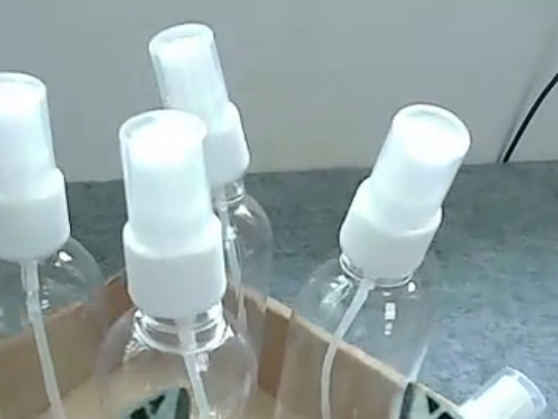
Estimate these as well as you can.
From the lens, the spot at pixel column 446, row 393 is about 11.8 in away.
In camera coordinates, the spot at pixel column 473, row 92 has a depth of 18.6 in.
The spot at pixel column 170, row 8 appears at a camera distance of 14.9 in.
Measured point to point, the spot at pixel column 63, row 380 and the spot at pixel column 446, row 393 are 6.7 in apart.
By my estimate, the spot at pixel column 184, row 355 is 6.4 in from the camera.
The z-distance from the camera to the spot at pixel column 399, row 301 is 7.1 in.
Of the spot at pixel column 181, row 359 and the spot at pixel column 63, row 380, the camera is closer to the spot at pixel column 181, row 359.
